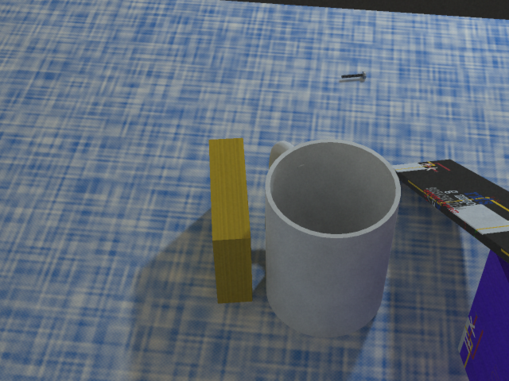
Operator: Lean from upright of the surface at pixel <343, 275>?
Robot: 0°
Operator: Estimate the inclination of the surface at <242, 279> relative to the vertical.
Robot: 0°
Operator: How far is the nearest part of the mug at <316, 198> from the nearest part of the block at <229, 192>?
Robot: 0.01 m
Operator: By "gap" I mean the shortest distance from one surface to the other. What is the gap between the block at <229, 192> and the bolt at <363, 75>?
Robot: 0.17 m
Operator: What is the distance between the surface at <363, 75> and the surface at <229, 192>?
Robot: 0.24 m
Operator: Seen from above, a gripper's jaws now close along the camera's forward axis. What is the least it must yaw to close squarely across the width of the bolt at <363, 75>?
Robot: 7°
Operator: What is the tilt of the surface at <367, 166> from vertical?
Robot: 0°
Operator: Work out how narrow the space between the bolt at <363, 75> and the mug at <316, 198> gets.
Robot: 0.18 m
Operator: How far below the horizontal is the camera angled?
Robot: 47°
